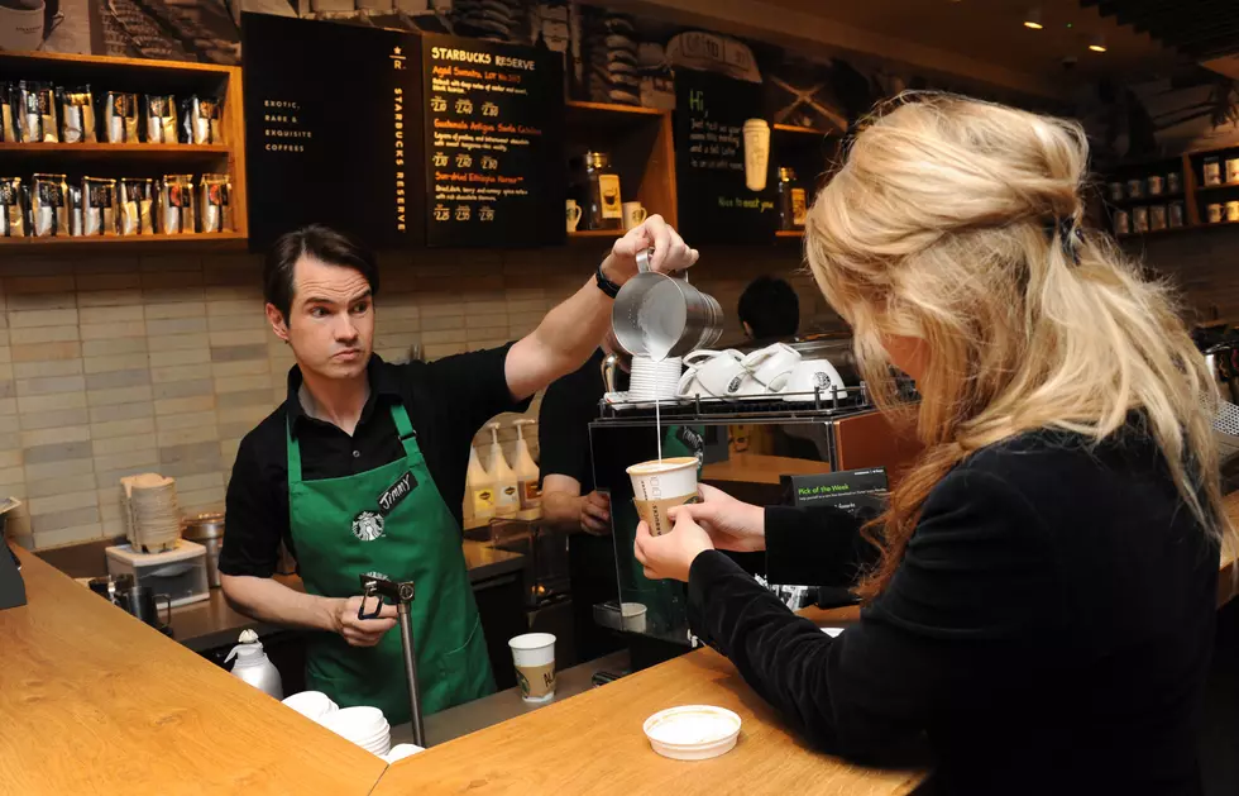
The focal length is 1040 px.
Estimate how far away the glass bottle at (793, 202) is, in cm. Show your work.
Edges: (791, 167), (795, 229)
True size ~ 31.7 cm
Size in pixels = sqrt((795 - 791)**2 + (229 - 167)**2) = 62 px
Distance = focal length * true size / size in pixels = 1040 * 31.7 / 62 = 531.7 cm
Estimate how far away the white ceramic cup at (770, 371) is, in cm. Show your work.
Edges: (742, 361), (799, 361)
True size ~ 10.3 cm
Size in pixels = 799 - 742 = 57 px
Distance = focal length * true size / size in pixels = 1040 * 10.3 / 57 = 187.9 cm
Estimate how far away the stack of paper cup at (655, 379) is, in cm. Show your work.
Edges: (630, 377), (680, 377)
True size ~ 9.8 cm
Size in pixels = 680 - 630 = 50 px
Distance = focal length * true size / size in pixels = 1040 * 9.8 / 50 = 203.8 cm
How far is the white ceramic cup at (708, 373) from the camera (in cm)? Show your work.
Edges: (681, 377), (745, 377)
True size ~ 12.0 cm
Size in pixels = 745 - 681 = 64 px
Distance = focal length * true size / size in pixels = 1040 * 12.0 / 64 = 195.0 cm
